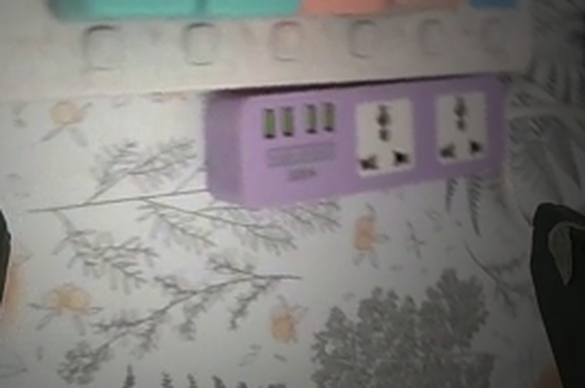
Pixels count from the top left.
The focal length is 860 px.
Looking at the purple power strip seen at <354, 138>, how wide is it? about 4.9 cm
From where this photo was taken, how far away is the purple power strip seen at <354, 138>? about 38.9 cm
